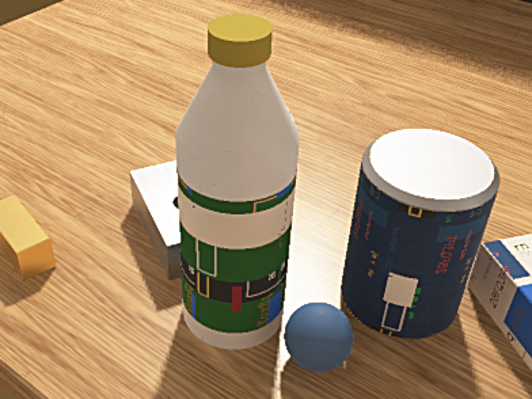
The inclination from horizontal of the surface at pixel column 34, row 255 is 90°.
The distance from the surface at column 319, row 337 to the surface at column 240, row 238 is 74 millimetres.
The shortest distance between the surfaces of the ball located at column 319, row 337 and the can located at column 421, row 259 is 19 millimetres.
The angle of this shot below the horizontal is 39°.
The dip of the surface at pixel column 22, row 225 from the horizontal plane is 0°.
